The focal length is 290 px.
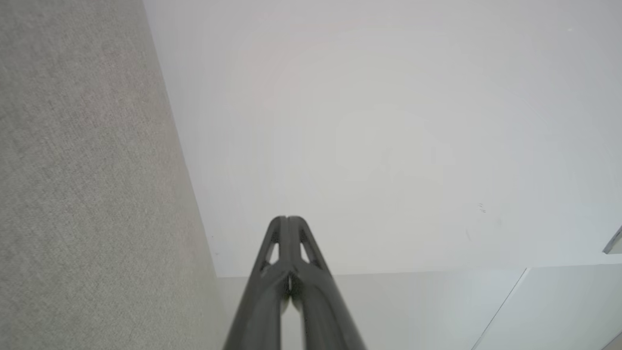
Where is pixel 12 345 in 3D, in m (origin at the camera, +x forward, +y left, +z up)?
(0.128, 0.151, -0.087)

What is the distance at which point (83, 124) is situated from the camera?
181 mm

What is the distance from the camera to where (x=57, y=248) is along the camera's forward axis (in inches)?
6.14

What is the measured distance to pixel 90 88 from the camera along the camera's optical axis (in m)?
0.190

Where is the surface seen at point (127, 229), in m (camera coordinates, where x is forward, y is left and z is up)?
(0.225, 0.149, -0.044)

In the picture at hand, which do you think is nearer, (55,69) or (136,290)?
(55,69)

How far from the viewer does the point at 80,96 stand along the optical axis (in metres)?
0.181

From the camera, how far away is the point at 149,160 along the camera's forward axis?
0.873 ft

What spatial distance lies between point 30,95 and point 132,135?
0.316 feet

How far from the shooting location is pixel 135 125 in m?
0.246

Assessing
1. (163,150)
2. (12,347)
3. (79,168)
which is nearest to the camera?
(12,347)

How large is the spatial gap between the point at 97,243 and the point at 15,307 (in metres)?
0.062

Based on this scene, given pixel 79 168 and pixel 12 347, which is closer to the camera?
pixel 12 347

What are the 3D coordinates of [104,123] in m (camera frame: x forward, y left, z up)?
(0.203, 0.152, 0.038)

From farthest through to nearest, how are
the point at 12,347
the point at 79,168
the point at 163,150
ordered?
the point at 163,150 > the point at 79,168 > the point at 12,347

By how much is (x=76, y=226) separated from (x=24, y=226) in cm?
3.5

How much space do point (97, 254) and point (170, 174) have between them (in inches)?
5.40

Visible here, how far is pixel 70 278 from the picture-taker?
16.5cm

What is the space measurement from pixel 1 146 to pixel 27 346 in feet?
0.350

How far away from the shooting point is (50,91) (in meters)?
0.156

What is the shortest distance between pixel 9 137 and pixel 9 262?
0.204ft

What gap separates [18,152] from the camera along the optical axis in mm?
134

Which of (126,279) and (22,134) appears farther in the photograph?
(126,279)
